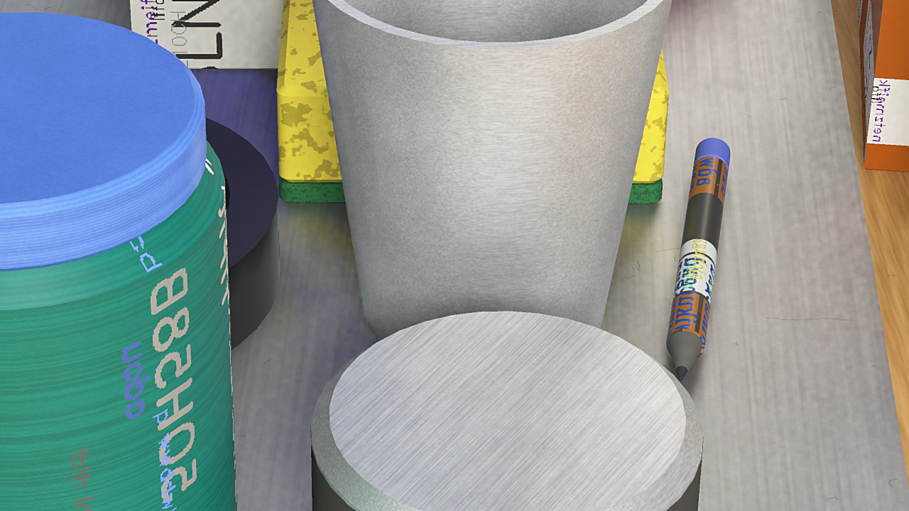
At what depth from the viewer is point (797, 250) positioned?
0.709 m

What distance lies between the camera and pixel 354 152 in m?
0.636

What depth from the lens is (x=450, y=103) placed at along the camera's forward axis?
23.87 inches

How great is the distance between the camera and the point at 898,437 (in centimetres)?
64.3

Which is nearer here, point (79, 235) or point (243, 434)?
point (79, 235)

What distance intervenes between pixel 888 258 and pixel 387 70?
168 mm

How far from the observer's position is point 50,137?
0.520 meters

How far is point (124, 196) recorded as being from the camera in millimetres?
508

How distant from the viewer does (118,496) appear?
53.9 centimetres

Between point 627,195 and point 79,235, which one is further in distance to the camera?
point 627,195

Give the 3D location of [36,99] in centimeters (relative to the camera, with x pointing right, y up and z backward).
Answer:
(-8.1, 3.0, -53.1)

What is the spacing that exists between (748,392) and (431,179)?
97mm

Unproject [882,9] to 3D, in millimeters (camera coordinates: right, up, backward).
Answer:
(112, 65, -717)

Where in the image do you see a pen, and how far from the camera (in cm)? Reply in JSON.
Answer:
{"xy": [698, 255], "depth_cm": 68.9}

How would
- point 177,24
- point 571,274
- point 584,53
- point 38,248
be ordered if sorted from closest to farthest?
point 38,248, point 584,53, point 571,274, point 177,24

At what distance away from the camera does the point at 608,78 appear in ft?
2.008

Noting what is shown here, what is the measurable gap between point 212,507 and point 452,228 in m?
0.101

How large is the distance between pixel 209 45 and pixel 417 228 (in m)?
0.165
